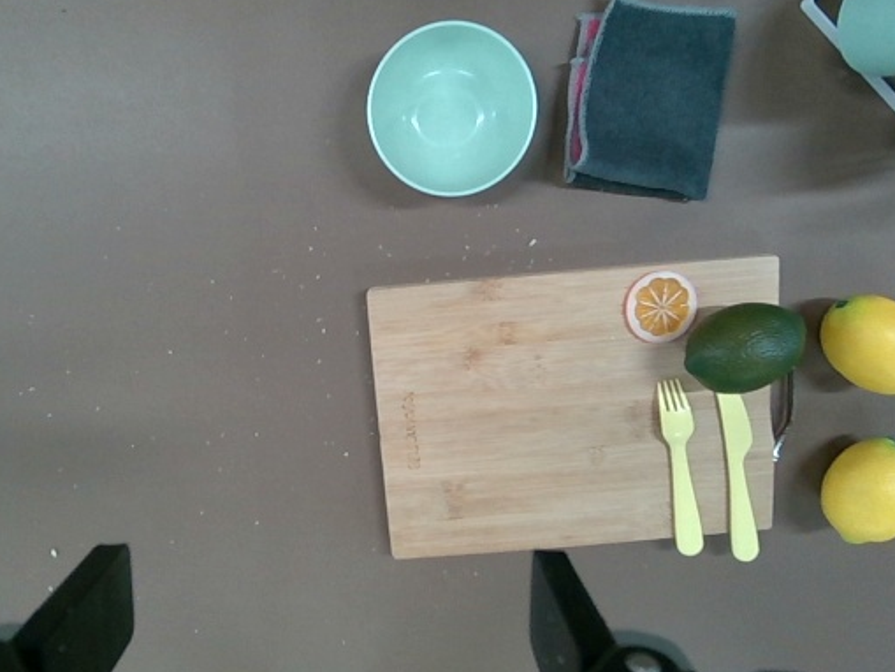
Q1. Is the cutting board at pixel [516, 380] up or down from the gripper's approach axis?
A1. down

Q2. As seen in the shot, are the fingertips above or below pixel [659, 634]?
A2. above

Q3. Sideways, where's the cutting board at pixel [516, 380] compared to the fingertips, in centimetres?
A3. 12.4 right

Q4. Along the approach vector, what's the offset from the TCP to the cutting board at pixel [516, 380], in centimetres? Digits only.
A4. 39.1

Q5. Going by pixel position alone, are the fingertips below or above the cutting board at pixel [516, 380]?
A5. below

